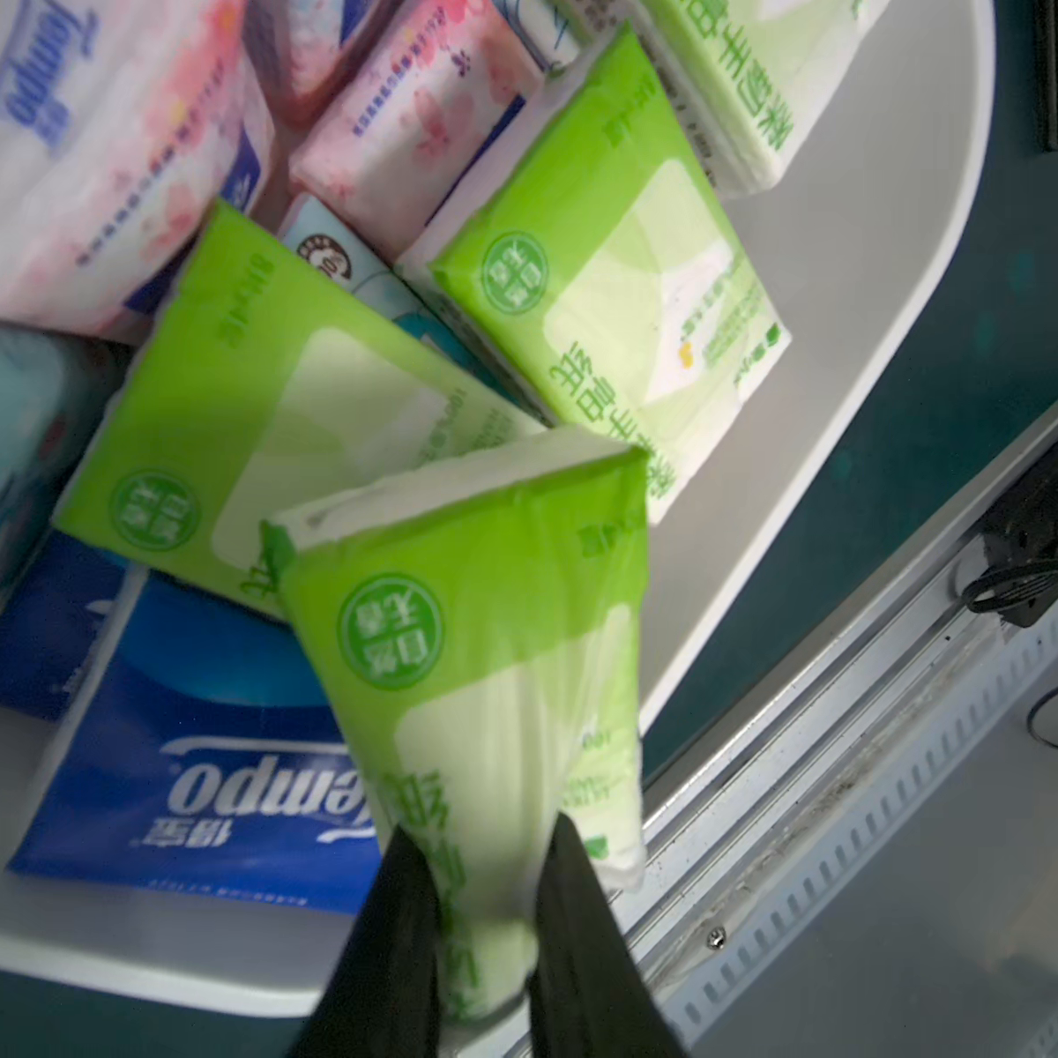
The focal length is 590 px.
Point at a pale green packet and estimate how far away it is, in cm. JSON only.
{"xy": [582, 262], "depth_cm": 10.7}
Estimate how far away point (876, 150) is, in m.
0.154
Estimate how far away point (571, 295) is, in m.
0.108
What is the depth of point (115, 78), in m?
0.066
